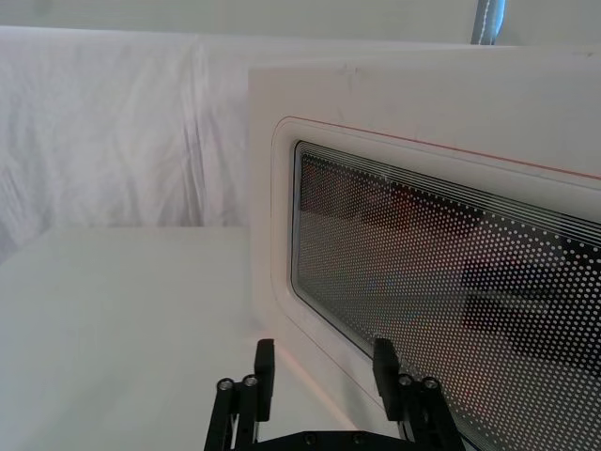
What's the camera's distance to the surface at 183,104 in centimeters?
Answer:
63.1 cm
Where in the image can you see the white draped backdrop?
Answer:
104,123
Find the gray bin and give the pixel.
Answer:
I don't see the gray bin anywhere in the frame.
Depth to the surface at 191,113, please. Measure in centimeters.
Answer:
63.8 cm
